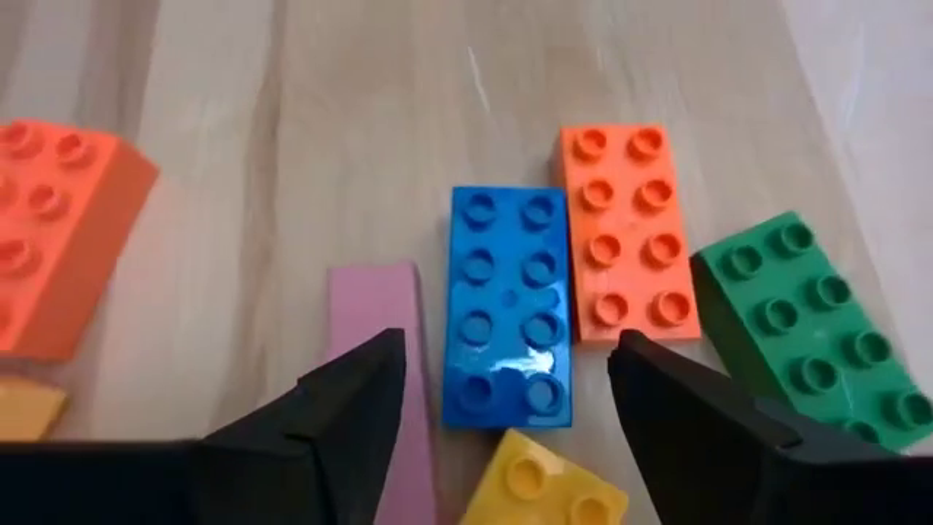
After swapping the positions of the orange block at column 76, row 175 and the blue block at column 506, row 352 in an editor, which side of the orange block at column 76, row 175 is the blue block at column 506, row 352 on, right or left?
left
Which side border of the image, left or right, has less space between it and the green block at column 798, row 341?
right
If something struck the orange block at column 76, row 175 on its left as seen in the photo, would the orange block at column 76, row 175 move toward the edge or the middle of the frame?
the middle
After a horizontal flip of the image, would the pink bar sit on the left side of the green block at column 798, row 341?
no
